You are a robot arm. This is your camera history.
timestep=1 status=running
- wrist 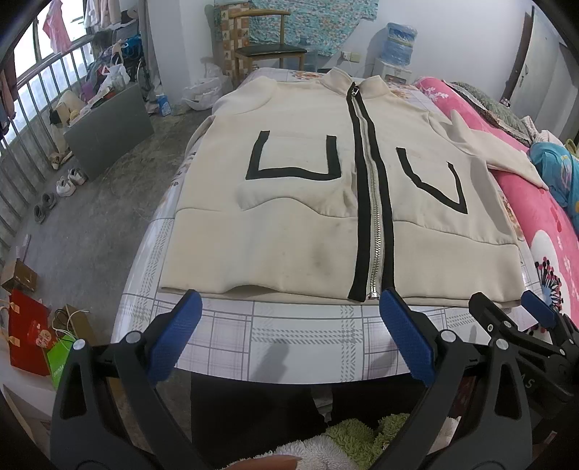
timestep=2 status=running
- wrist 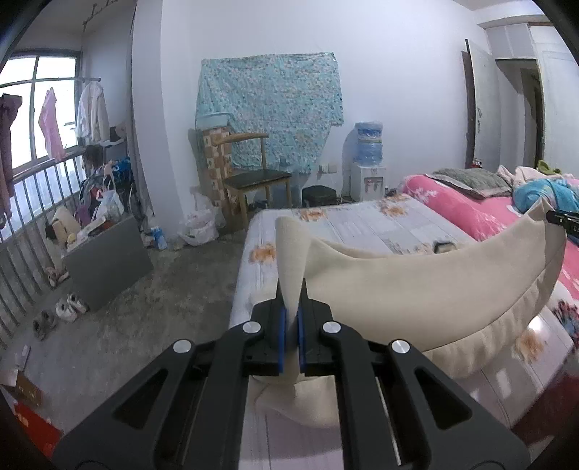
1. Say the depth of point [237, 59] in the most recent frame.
154.1 centimetres
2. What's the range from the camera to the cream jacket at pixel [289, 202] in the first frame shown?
23.7 centimetres
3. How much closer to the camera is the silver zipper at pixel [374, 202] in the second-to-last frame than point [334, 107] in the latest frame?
156.1 centimetres
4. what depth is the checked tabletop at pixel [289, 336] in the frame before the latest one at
16.4 centimetres
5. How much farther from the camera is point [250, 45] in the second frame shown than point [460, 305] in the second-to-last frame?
131.1 centimetres
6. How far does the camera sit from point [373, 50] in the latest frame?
152.0 centimetres
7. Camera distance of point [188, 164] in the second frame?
167.9 centimetres
